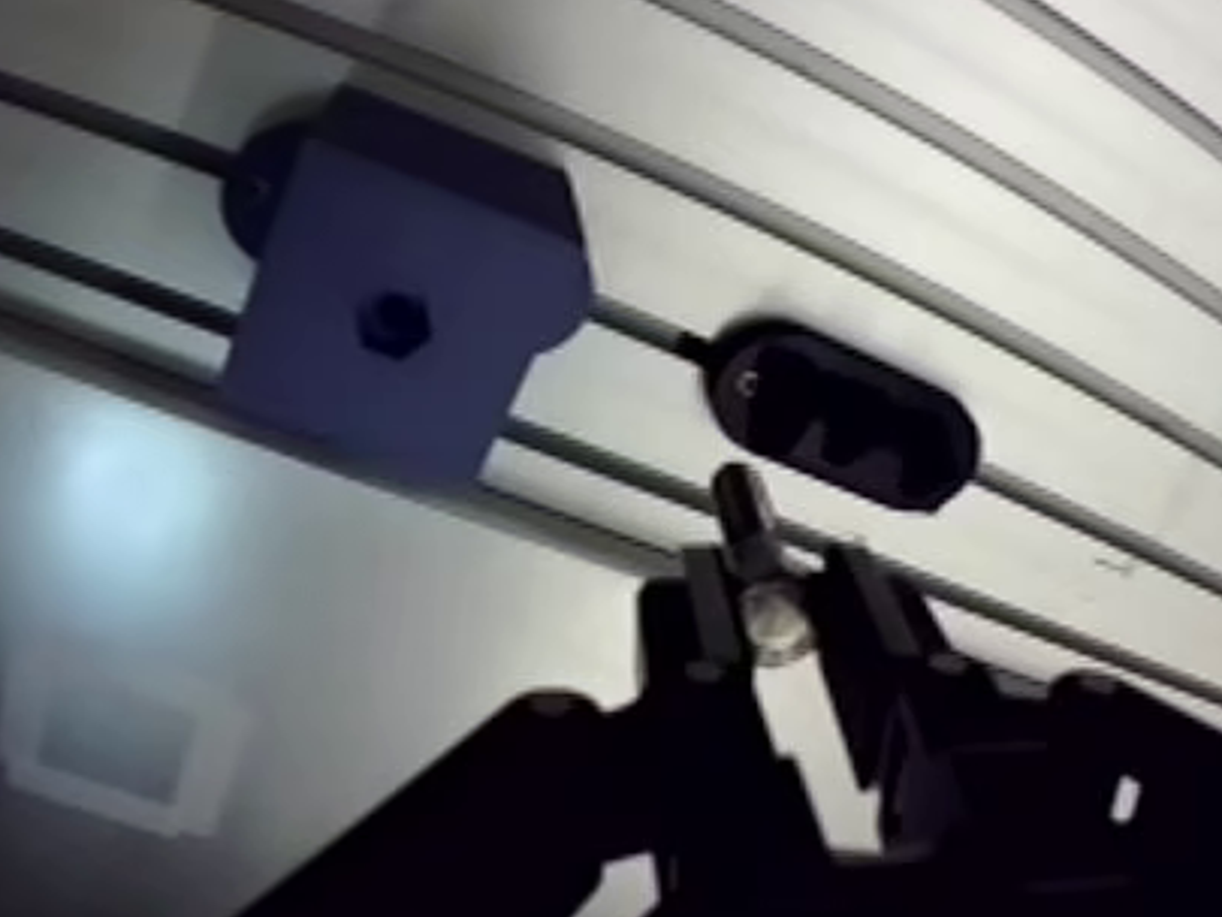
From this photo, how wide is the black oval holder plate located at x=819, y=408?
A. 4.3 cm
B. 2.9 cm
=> A. 4.3 cm
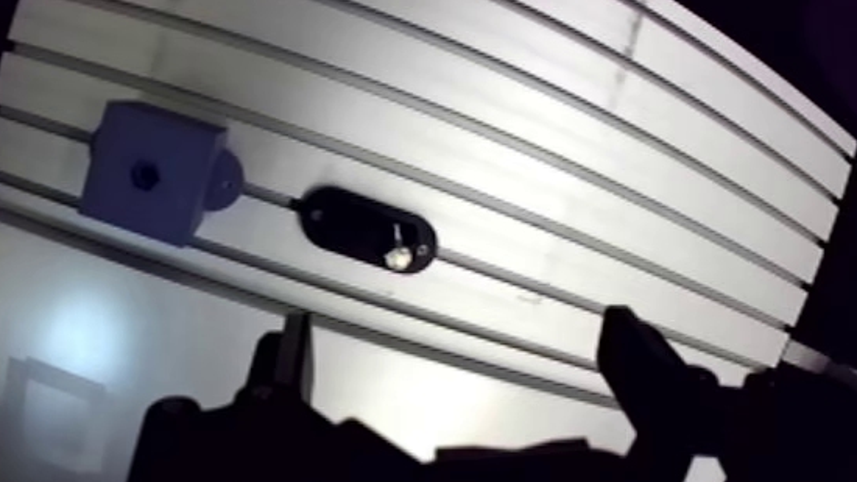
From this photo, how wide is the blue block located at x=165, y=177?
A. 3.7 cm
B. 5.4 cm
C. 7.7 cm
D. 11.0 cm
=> C. 7.7 cm
